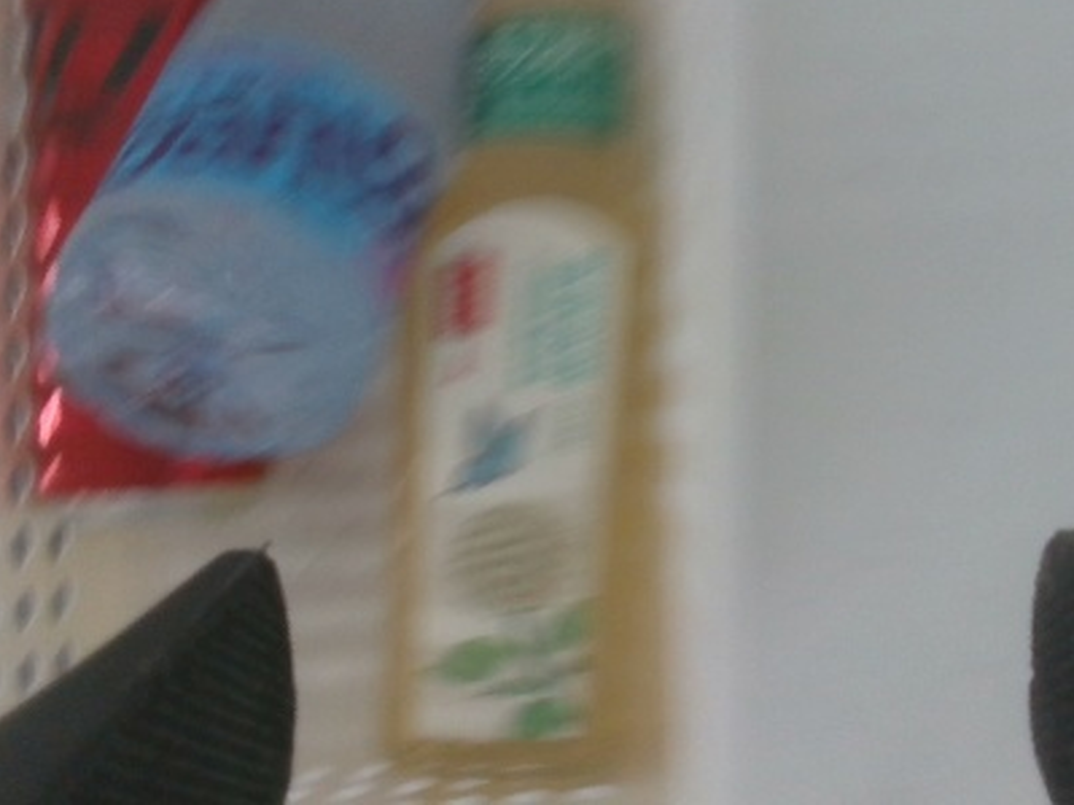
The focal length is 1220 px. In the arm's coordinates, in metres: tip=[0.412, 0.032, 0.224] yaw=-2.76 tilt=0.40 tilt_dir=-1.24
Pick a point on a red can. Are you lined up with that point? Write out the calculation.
Red can: pixel (114, 79)
Spot straight below the gripper: (628, 463)
Error right in the image ≈ -0.120 m
Error up in the image ≈ 0.099 m
Image right, in the arm's axes = (cos(yaw), sin(yaw)) = (cos(-2.76), sin(-2.76)) = (-0.928, -0.372)
Image up, in the arm's axes = (-sin(yaw), cos(yaw)) = (0.372, -0.928)
Move = error right × image right + error up × image up = -0.120 × (-0.928, -0.372) + 0.099 × (0.372, -0.928) = (0.148, -0.047) m
New position = tip + move = (0.412, 0.032) + (0.148, -0.047) = (0.560, -0.015) m
Length of the move = √(0.148² + (-0.047)²) = 0.155 m
Lined up (within 0.02 m)? 0.155 ≥ 0.02, so no
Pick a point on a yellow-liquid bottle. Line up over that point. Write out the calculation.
Yellow-liquid bottle: pixel (515, 456)
Spot straight below the gripper: (628, 463)
Error right in the image ≈ -0.027 m
Error up in the image ≈ 0.007 m
Image right, in the arm's axes = (cos(yaw), sin(yaw)) = (cos(-2.76), sin(-2.76)) = (-0.928, -0.372)
Image up, in the arm's axes = (-sin(yaw), cos(yaw)) = (0.372, -0.928)
Move = error right × image right + error up × image up = -0.027 × (-0.928, -0.372) + 0.007 × (0.372, -0.928) = (0.028, 0.004) m
New position = tip + move = (0.412, 0.032) + (0.028, 0.004) = (0.440, 0.036) m
Length of the move = √(0.028² + 0.004²) = 0.028 m
Lined up to begin with (within 0.02 m)? 0.028 ≥ 0.02, so no
